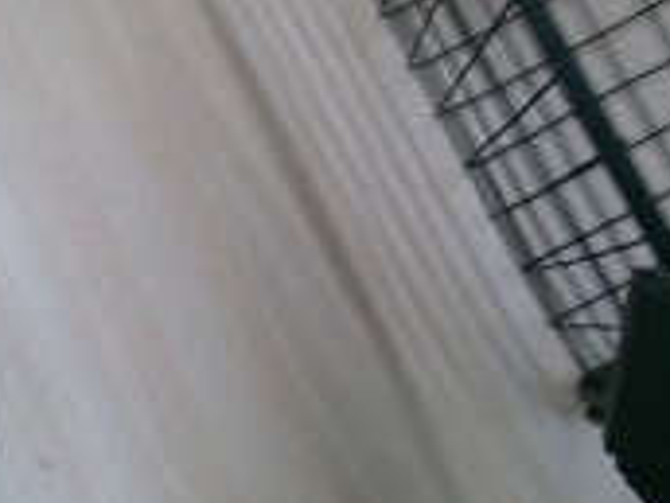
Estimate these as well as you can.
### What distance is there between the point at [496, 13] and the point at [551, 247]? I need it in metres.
Best guess: 0.055 m.

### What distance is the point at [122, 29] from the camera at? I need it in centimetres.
Around 19.6 cm.

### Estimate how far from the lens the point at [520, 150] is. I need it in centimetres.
It's about 19.9 cm away.

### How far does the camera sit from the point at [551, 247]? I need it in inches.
The point at [551, 247] sits about 7.8 in away.

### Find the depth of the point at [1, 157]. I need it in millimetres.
191 mm, roughly.

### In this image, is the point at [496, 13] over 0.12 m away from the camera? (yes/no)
Yes

